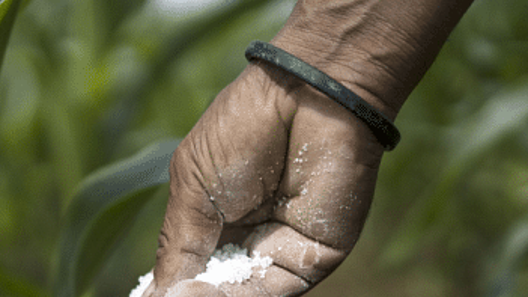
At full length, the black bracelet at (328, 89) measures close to 6.8 cm.
